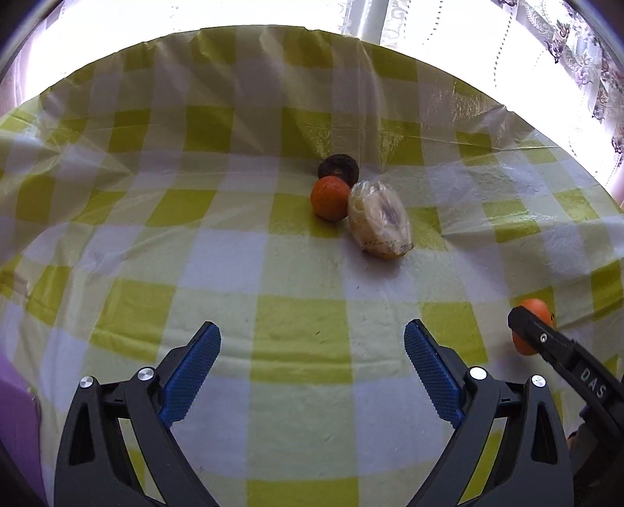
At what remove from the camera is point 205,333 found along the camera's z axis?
0.10m

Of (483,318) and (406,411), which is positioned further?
(483,318)

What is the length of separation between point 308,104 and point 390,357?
0.805ft

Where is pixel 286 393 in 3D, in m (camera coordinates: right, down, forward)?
(-0.014, 0.071, 0.112)

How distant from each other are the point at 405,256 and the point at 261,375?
0.14 meters

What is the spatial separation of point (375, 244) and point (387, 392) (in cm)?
9.8

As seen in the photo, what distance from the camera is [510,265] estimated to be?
0.588 ft

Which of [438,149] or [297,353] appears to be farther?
[438,149]

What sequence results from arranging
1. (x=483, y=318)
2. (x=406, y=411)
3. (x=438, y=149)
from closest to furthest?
(x=406, y=411) < (x=483, y=318) < (x=438, y=149)

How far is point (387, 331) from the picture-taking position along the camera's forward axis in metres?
0.14

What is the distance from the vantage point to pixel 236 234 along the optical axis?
0.18m

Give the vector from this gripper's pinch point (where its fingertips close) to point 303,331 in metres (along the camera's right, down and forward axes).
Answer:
(-0.006, 0.008, 0.008)

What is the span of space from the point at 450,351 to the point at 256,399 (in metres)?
0.10

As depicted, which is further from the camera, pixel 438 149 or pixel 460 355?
pixel 438 149

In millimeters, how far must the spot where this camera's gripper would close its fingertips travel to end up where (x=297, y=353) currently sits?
20

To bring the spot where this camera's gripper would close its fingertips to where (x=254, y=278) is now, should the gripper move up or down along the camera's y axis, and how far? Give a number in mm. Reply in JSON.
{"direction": "up", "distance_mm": 22}

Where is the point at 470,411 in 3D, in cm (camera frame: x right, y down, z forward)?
(4.5, 4.4, 4.8)

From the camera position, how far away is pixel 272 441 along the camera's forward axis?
94 millimetres

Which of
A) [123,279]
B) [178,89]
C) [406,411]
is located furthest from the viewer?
[178,89]

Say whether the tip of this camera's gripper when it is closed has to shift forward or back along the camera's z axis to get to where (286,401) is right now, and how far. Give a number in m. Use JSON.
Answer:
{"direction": "back", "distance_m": 0.021}

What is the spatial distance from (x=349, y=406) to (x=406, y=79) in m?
0.33

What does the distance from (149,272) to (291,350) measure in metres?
0.11

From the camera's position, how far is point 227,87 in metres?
0.20

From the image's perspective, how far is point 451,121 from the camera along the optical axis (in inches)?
9.23

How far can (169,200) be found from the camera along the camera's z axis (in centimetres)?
19.7

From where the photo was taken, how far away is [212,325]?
0.344 feet

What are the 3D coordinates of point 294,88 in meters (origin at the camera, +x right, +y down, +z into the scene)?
(-0.020, -0.180, 0.206)
